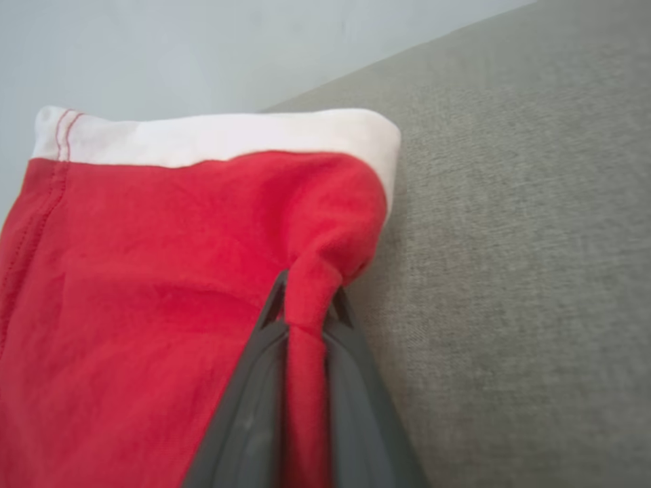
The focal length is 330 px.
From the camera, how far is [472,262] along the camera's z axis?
0.401ft

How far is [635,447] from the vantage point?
0.078 meters

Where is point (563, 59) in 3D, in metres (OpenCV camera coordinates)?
(0.126, -0.098, 0.173)

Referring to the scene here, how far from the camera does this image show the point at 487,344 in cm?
10.5

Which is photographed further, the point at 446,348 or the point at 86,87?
the point at 86,87

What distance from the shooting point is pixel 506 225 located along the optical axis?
4.94 inches

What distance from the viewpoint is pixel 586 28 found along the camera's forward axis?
18.6 centimetres

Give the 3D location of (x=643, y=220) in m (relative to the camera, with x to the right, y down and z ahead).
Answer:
(0.103, -0.008, 0.106)

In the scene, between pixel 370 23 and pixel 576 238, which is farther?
pixel 370 23

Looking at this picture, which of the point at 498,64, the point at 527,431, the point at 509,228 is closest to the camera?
the point at 527,431

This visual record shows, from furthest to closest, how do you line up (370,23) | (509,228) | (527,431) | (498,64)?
(370,23) → (498,64) → (509,228) → (527,431)

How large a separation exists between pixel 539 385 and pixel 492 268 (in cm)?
4.0

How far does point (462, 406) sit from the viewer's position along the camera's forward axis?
0.324ft

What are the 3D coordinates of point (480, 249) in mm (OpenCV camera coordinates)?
(57, 2, 124)

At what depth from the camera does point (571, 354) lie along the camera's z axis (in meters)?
0.094

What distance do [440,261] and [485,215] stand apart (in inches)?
1.04

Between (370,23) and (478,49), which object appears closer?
(478,49)

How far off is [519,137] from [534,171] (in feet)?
0.078

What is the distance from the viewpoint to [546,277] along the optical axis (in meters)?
0.109

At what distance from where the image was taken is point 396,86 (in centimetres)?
23.0

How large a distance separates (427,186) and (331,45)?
0.362 meters

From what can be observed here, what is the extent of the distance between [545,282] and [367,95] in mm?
181
